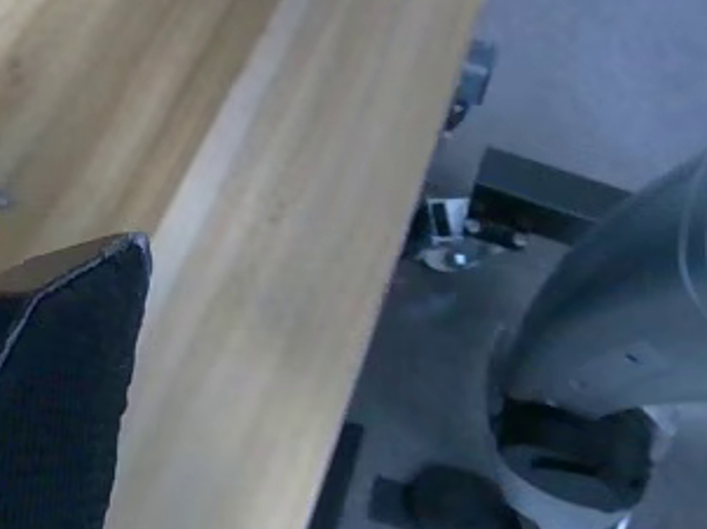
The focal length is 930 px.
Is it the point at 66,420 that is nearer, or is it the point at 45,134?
the point at 66,420

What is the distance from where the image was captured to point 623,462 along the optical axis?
48.9 cm

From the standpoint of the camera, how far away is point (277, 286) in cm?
20.8

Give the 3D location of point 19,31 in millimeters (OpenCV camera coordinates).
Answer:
(-87, -61, 238)

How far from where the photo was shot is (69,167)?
21.9 centimetres

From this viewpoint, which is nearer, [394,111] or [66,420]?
[66,420]

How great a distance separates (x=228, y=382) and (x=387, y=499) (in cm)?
70.2

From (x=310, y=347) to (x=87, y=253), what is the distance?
0.11 m

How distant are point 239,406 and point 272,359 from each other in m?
0.01

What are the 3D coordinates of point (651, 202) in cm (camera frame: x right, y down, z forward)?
(12.3, -2.6, 37.6)

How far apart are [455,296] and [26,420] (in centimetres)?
90.6

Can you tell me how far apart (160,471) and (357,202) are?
0.08 meters

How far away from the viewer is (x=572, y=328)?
42.4 cm

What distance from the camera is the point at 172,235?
0.21 meters

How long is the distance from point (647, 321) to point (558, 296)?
2.73 inches

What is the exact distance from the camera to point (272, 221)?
8.52 inches

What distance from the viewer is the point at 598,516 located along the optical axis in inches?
21.22

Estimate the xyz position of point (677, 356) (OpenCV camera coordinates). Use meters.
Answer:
(0.131, 0.037, 0.373)

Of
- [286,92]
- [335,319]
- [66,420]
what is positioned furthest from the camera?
[286,92]

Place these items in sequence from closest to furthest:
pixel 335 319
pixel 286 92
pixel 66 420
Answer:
1. pixel 66 420
2. pixel 335 319
3. pixel 286 92

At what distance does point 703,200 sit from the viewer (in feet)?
1.11

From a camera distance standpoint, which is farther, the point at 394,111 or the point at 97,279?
the point at 394,111

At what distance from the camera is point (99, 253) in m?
0.09
